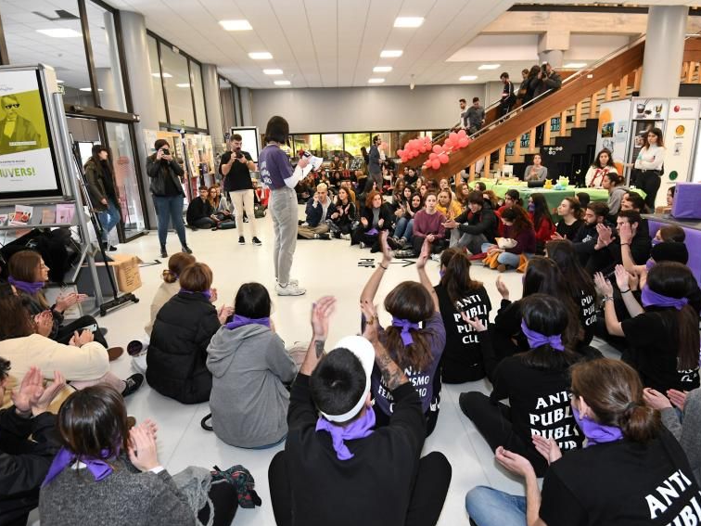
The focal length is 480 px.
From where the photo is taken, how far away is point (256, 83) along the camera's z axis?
55.1ft

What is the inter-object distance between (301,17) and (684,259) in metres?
7.44

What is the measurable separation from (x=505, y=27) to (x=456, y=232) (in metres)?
8.18

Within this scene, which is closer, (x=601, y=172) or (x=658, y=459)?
(x=658, y=459)

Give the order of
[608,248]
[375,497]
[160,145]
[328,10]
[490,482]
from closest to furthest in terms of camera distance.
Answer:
[375,497] → [490,482] → [608,248] → [160,145] → [328,10]

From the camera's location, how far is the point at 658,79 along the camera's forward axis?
29.6 feet

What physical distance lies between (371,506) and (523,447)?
4.05 ft

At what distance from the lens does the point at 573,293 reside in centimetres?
299

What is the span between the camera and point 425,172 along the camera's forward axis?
11203 mm

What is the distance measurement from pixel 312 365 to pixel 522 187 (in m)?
7.08

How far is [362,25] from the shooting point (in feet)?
30.8

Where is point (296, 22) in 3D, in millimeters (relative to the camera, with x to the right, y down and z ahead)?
(-985, -4378, 8975)

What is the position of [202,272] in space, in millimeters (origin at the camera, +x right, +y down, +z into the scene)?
(-879, 59, 2883)

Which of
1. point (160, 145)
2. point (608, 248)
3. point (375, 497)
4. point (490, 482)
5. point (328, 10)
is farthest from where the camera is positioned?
point (328, 10)

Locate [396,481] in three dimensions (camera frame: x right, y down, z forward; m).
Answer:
(0.12, 0.56, 1.21)

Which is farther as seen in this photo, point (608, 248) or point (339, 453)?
point (608, 248)

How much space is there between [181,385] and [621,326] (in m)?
2.56

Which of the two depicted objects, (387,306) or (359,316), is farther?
(359,316)

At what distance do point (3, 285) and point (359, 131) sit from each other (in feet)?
56.1

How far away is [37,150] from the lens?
4241 millimetres

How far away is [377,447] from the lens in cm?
123

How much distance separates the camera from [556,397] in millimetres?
1947

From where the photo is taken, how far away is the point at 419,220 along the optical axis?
6.68 meters
